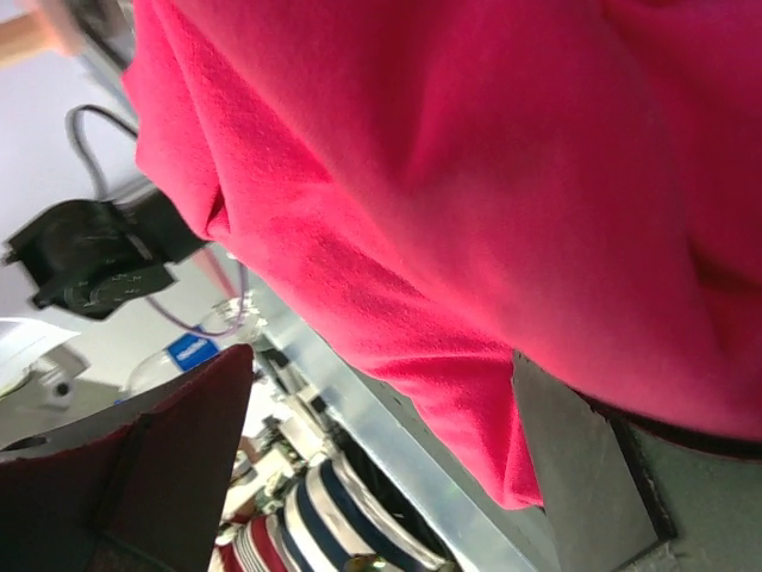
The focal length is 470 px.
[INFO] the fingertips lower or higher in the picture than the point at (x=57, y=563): higher
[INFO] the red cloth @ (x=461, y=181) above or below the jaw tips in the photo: above
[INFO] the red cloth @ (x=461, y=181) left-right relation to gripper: right
